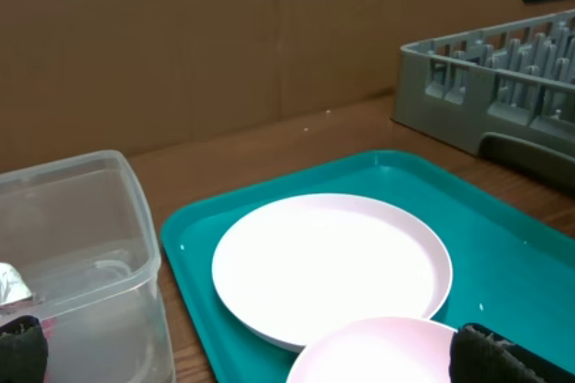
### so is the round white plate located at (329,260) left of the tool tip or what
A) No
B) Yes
A)

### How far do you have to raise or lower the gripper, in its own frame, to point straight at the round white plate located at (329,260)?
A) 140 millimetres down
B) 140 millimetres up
A)

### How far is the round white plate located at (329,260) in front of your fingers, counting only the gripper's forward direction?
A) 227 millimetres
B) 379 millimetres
A)

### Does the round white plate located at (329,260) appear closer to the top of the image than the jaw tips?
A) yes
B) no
A)

